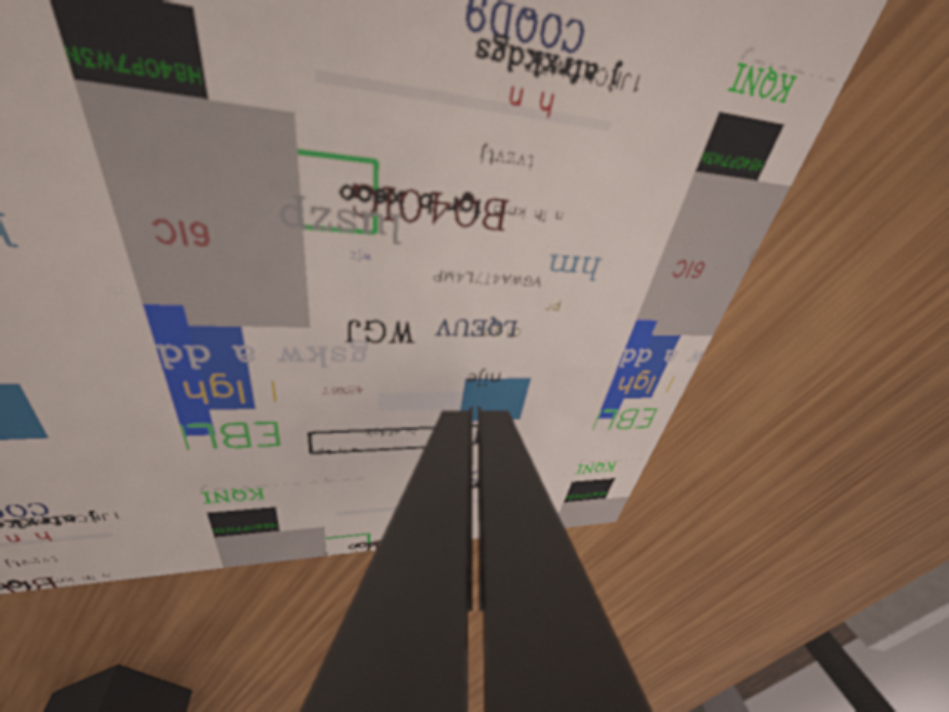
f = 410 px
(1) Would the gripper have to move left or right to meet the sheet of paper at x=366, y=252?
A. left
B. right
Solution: A
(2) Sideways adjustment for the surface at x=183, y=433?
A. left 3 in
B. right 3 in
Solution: A
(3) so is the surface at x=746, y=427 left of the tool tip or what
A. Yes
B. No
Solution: B
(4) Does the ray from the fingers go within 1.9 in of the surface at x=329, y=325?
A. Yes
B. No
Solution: A
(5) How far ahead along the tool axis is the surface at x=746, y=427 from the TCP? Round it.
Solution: 2 in
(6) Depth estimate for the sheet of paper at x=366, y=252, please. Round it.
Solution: 3 in
